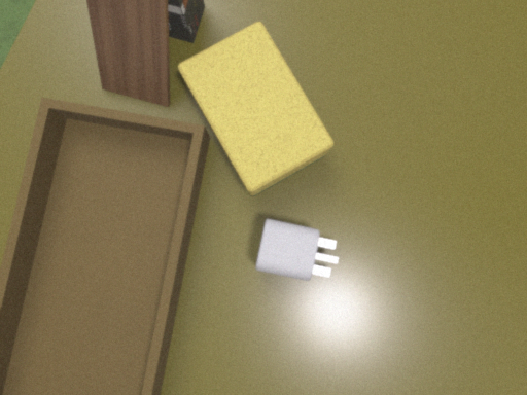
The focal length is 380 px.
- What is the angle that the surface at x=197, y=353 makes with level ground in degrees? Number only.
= 0
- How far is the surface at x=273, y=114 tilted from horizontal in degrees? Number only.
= 0
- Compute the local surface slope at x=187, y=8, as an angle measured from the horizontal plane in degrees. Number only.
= 90
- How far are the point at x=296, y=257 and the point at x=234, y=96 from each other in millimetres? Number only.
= 127
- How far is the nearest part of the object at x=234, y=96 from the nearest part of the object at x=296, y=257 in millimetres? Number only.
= 22
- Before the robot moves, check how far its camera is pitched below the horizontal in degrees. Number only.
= 84
